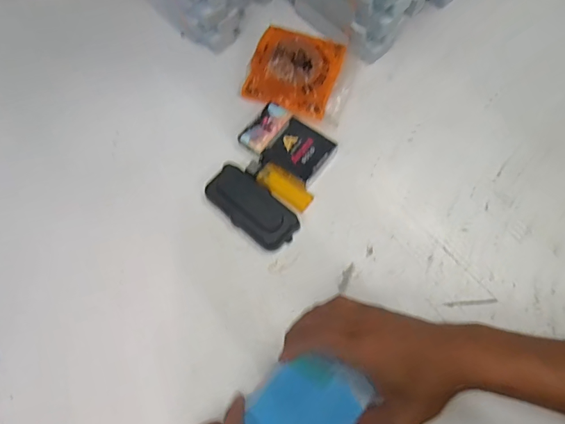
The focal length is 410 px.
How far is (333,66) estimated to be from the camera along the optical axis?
1.586 ft

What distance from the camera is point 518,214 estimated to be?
42.8 cm

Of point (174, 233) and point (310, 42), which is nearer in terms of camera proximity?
point (174, 233)

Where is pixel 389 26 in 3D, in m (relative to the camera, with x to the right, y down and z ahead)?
(0.120, -0.208, 0.454)

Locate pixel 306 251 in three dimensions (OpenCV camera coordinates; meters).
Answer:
(0.026, 0.042, 0.428)

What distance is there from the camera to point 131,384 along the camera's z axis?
394mm

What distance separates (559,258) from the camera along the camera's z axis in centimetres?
41.5

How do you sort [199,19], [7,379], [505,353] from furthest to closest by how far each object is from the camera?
[199,19], [7,379], [505,353]

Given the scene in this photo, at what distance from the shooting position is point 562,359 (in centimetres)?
30.9

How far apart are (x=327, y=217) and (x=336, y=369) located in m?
0.16

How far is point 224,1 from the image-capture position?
468 mm

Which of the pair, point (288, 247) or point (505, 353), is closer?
point (505, 353)

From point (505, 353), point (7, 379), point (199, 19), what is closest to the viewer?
point (505, 353)

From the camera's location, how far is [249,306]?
0.41 m

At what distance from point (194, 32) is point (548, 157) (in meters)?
0.44

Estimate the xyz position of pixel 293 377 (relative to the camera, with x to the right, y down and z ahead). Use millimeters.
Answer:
(9, 136, 333)

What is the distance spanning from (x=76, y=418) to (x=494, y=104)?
0.56 meters

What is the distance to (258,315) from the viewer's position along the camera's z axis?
407 mm

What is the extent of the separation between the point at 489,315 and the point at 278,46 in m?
0.37

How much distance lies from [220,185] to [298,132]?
106 millimetres

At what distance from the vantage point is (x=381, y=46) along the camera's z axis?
48.1 cm

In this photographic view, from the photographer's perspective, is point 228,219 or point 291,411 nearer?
point 291,411

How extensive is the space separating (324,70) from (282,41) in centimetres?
6.1
